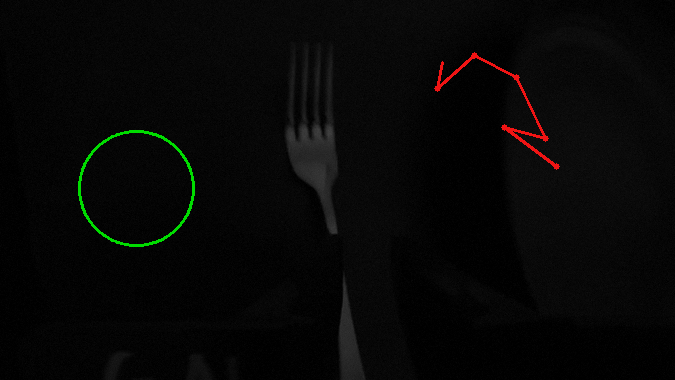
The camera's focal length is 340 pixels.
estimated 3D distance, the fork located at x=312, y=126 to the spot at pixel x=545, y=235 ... 151 millimetres
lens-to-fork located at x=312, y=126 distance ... 143 millimetres
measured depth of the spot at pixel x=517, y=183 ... 190 millimetres
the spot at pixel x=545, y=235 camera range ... 197 millimetres
